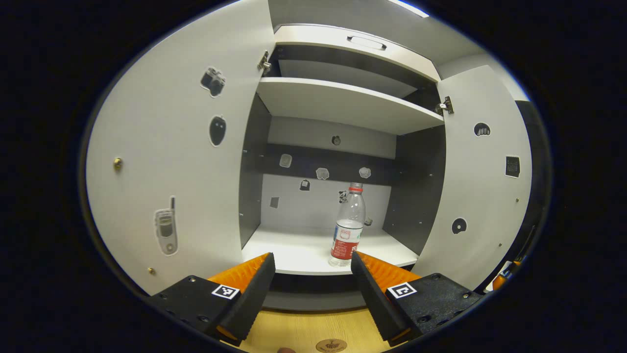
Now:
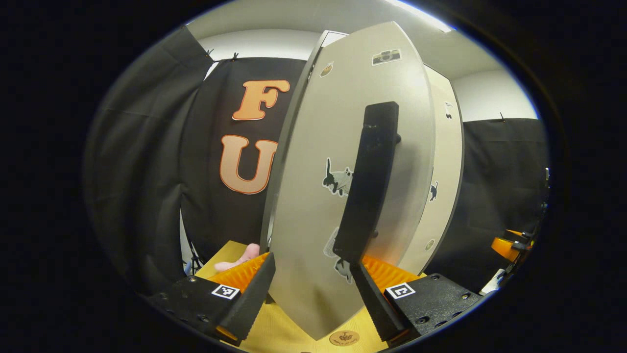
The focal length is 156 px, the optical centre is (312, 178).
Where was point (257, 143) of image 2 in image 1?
hidden
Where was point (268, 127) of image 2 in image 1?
hidden
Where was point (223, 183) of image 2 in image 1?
hidden
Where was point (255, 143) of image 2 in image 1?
hidden
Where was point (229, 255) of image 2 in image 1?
hidden
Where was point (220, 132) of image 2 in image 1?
hidden
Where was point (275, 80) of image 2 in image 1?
hidden
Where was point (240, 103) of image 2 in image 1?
hidden
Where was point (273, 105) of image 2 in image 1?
hidden
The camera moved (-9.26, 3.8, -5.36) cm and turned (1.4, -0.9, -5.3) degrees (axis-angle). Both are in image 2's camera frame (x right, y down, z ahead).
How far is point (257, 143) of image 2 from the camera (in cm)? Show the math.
Match in image 1: hidden, so can't triangulate
Depth by eye ≈ 70.9 cm
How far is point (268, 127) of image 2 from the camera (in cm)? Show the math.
Match in image 1: hidden, so can't triangulate
Depth by eye ≈ 71.5 cm
